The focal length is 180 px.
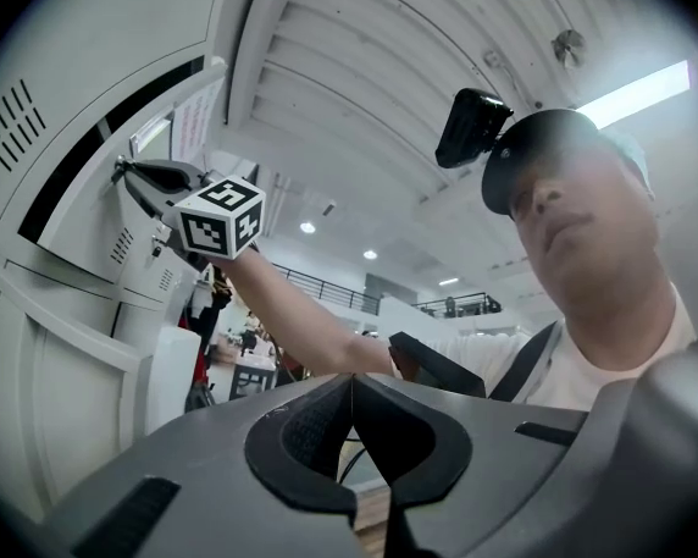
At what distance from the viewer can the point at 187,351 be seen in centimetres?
68.9

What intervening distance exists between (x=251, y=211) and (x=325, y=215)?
5064 mm

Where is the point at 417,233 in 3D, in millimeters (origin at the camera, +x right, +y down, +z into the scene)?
(768, -507, 1973)

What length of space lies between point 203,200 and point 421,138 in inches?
62.33

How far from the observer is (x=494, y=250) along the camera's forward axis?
6.942 ft

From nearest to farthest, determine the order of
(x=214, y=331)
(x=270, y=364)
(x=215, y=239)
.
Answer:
(x=215, y=239) < (x=214, y=331) < (x=270, y=364)

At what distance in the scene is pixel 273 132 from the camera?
47.84 inches

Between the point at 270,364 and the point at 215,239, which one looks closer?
the point at 215,239

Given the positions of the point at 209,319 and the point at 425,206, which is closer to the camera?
the point at 209,319

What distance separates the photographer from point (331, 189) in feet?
5.095

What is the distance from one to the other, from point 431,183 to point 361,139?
74.3 cm

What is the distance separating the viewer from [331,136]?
1.261 metres

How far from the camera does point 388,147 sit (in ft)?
4.245

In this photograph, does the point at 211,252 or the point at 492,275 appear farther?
the point at 492,275

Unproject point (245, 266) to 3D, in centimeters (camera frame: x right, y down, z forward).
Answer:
(-14.6, -1.8, 24.2)

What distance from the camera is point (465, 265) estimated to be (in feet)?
7.808

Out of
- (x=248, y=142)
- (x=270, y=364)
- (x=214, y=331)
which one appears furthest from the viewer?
(x=270, y=364)

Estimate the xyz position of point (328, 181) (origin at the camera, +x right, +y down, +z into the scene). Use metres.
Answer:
(-0.172, -0.851, 1.501)

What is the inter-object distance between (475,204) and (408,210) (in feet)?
2.271

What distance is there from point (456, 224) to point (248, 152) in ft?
7.021

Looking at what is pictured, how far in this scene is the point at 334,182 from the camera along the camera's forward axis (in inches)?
59.67

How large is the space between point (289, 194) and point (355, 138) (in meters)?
3.729

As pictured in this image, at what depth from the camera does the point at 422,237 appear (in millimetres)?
2016
